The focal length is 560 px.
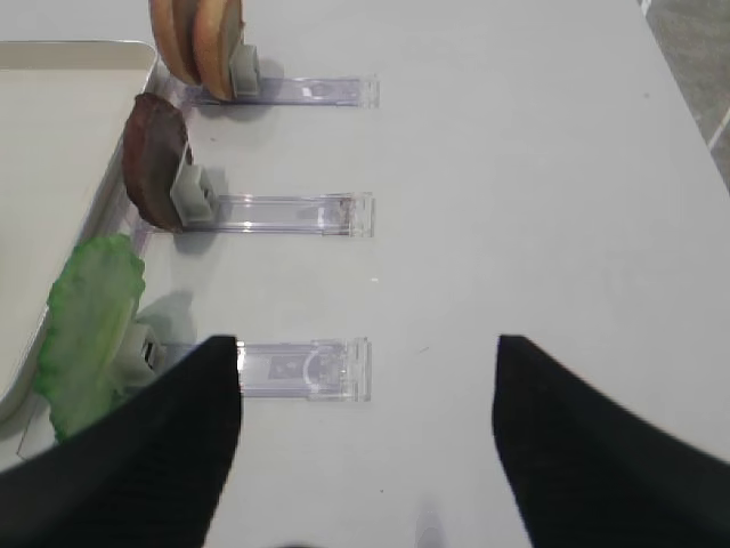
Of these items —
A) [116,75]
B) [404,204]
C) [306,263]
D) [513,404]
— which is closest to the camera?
[513,404]

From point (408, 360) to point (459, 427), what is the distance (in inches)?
1.98

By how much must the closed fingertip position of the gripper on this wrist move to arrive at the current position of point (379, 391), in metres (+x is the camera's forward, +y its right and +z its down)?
(0.212, 0.007, 0.056)

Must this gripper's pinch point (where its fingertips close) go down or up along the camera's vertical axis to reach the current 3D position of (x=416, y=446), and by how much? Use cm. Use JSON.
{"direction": "down", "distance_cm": 8.2}

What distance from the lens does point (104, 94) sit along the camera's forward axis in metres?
0.508

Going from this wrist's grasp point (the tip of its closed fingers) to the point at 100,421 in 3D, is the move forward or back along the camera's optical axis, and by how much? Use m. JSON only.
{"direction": "back", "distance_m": 0.039}

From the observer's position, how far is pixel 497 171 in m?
0.446

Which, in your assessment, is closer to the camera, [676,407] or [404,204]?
[676,407]

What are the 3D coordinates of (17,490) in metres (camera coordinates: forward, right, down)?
(0.063, -0.040, 0.026)

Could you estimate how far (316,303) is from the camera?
373 mm

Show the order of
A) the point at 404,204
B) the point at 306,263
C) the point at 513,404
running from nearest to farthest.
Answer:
the point at 513,404 → the point at 306,263 → the point at 404,204

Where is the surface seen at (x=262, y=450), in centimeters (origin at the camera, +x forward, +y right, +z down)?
(31.3, -5.9, 10.9)

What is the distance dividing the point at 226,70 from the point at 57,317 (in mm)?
273

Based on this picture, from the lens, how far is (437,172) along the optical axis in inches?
17.58

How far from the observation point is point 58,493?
0.063 meters

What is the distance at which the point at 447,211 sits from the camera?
0.421 m

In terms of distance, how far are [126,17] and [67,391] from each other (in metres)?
0.454

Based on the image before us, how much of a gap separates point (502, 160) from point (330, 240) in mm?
160

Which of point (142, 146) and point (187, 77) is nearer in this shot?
point (142, 146)

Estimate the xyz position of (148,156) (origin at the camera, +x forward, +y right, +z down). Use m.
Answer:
(0.347, -0.136, -0.061)

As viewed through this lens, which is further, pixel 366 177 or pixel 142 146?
pixel 366 177

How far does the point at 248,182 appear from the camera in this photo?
44.2 centimetres

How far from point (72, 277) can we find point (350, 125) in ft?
0.919

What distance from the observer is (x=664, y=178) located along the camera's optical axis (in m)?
0.438

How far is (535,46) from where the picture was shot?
549 millimetres

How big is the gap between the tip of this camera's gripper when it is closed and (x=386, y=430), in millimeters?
211

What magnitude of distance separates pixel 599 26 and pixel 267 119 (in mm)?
351
